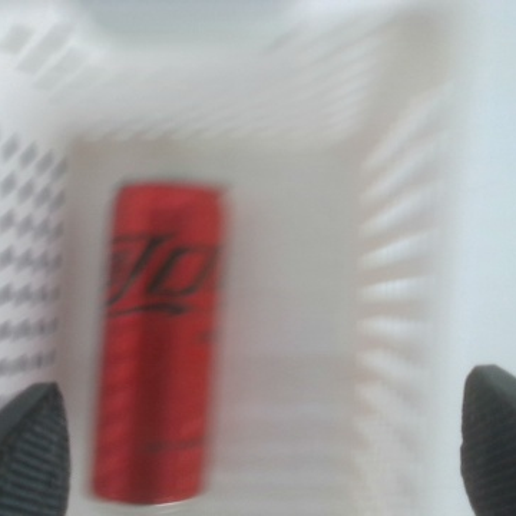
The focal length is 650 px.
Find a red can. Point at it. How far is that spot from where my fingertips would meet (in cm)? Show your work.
Where the fingertips would meet: pixel (271, 426), depth: about 11.9 cm
Red can: pixel (165, 264), depth: about 27.7 cm
Forward = object depth - fingertip depth = 27.7 - 11.9 = 15.8 cm
Right of the fingertips: about -4.0 cm
Down from the fingertips: about -2.8 cm
Total distance = sqrt(forward^2 + right^2 + down^2) = sqrt(15.8^2 + (-4.0)^2 + (-2.8)^2) = 16.5 cm
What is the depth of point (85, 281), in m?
0.341
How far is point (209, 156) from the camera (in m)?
0.333
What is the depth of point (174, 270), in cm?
27.7
